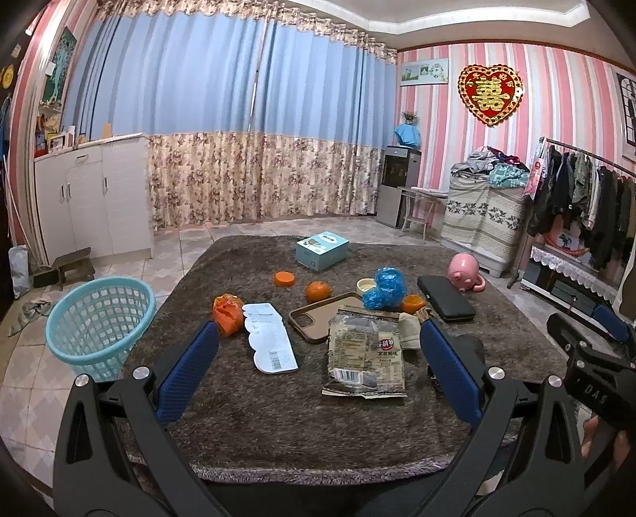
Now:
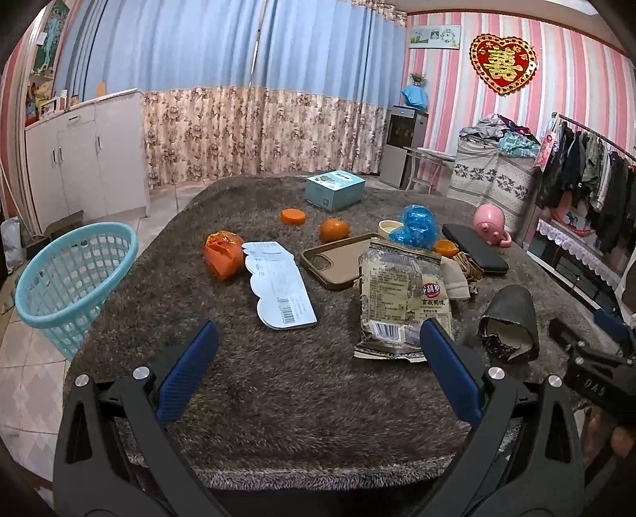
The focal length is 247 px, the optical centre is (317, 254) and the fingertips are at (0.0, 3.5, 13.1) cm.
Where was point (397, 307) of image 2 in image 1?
[357, 358]
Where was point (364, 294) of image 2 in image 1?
[331, 349]
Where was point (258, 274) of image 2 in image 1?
[254, 333]
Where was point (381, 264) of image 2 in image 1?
[345, 326]
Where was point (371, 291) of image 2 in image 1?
[336, 347]
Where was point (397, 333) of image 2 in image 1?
[357, 377]
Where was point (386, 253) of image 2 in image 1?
[350, 317]
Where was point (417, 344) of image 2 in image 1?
[372, 385]
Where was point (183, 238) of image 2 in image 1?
[193, 297]
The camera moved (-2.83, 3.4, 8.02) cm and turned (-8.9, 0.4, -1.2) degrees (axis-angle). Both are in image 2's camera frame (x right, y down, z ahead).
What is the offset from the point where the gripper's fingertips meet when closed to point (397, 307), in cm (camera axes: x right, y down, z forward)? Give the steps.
In image 1: (357, 358)
Lens distortion: small
Without the rotation = (357, 358) rotated by (8.9, -0.4, 1.2) degrees = (352, 316)
Disparity in x = 352 - 397 = -45 px
Pixels from centre = 352 - 317 = 35 px
Depth = (focal length * move right - pixels from centre * move ahead) / disparity = (247 * (-2.83) - 35 * 8.02) / (-45) = (-699.01 - 280.7) / (-45) = -979.71 / (-45) = 21.8 cm
Right of the camera: about 7.5 cm
Down from the camera: about 5.0 cm
From the fingertips = (right, down, depth) - fingertips = (7.5, 5.0, 21.8) - (0.0, 3.5, 13.1) = (7.5, 1.5, 8.7) cm
Between the fingers? no
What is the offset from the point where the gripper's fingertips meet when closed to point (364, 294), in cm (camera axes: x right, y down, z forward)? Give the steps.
In image 1: (331, 349)
Lens distortion: small
Without the rotation = (331, 349) rotated by (8.9, -0.4, 1.2) degrees = (327, 307)
Disparity in x = 327 - 364 = -37 px
Pixels from centre = 327 - 317 = 10 px
Depth = (focal length * move right - pixels from centre * move ahead) / disparity = (247 * (-2.83) - 10 * 8.02) / (-37) = (-699.01 - 80.2) / (-37) = -779.21 / (-37) = 21.1 cm
Right of the camera: about 4.2 cm
Down from the camera: about 3.5 cm
From the fingertips = (right, down, depth) - fingertips = (4.2, 3.5, 21.1) - (0.0, 3.5, 13.1) = (4.2, 0.0, 8.0) cm
Between the fingers? no
